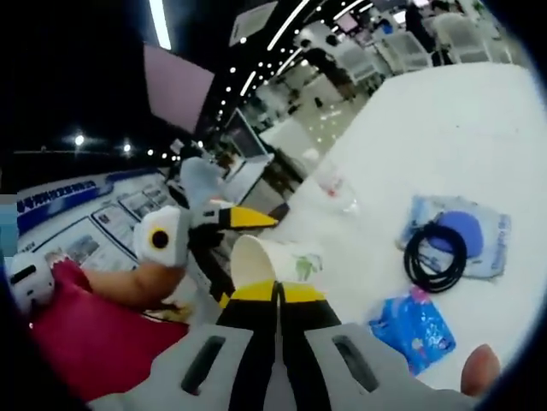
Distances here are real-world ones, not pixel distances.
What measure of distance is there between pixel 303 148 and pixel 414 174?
6.088ft

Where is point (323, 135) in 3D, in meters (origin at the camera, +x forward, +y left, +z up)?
(2.956, -0.810, 1.166)

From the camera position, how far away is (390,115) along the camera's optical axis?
536mm

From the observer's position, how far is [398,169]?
14.72 inches

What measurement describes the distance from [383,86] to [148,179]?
4.334 metres

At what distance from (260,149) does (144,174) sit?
12.899 feet

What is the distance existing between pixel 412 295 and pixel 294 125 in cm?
209.9

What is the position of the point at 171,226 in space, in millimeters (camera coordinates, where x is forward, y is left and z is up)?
(192, 129, -29)

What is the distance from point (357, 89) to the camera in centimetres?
262.5

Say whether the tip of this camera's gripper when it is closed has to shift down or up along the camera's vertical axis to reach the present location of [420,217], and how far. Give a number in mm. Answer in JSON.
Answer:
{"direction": "up", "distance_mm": 28}

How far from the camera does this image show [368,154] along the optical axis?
505 mm

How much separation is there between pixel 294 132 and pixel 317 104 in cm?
268.9

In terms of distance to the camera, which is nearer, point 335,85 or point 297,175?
point 297,175

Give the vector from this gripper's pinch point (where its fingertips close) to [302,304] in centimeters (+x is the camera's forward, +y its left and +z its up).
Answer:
(-4.9, -0.1, 0.5)

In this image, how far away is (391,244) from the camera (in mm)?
281

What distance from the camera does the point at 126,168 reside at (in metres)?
2.868

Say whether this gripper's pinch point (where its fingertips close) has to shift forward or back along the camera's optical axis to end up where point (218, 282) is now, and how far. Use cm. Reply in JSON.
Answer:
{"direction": "forward", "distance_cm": 5.5}

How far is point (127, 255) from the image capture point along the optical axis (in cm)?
151.7

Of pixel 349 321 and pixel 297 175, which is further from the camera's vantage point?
pixel 297 175

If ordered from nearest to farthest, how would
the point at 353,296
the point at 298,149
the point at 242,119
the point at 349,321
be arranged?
the point at 349,321 < the point at 353,296 < the point at 242,119 < the point at 298,149

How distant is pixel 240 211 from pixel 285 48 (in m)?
5.266

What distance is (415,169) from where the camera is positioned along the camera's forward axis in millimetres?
329

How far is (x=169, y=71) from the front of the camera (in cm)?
46.7

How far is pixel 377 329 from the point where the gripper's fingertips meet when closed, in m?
0.201

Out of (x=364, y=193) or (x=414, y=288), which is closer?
(x=414, y=288)

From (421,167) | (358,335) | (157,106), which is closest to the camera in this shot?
(358,335)

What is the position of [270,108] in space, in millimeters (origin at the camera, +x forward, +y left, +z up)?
(4571, 186, 2613)
